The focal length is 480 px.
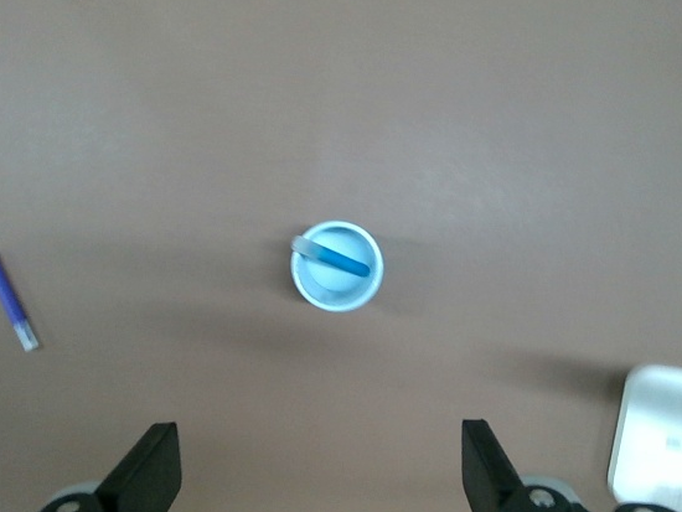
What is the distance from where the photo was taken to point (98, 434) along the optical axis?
0.61 meters

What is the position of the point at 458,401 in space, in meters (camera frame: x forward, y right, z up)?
(0.579, 0.143, -0.176)

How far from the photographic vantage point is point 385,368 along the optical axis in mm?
581

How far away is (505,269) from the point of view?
56.4 cm

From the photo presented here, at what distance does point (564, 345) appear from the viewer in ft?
1.86

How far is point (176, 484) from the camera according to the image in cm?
14.8

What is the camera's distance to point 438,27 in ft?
1.79

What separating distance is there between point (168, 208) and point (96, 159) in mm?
106

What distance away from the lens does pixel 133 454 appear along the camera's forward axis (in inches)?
5.10

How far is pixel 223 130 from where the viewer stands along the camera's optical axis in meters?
0.57

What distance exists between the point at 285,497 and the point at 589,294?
448mm

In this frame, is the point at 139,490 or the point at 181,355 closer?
the point at 139,490

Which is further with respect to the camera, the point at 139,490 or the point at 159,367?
the point at 159,367

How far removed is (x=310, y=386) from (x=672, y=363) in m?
0.44

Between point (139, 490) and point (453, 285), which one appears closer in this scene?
point (139, 490)

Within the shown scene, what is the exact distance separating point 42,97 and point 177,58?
17.2 cm

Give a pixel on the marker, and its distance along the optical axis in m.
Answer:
(336, 258), 0.525 m

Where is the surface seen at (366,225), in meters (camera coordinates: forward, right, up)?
(0.570, 0.030, 0.037)
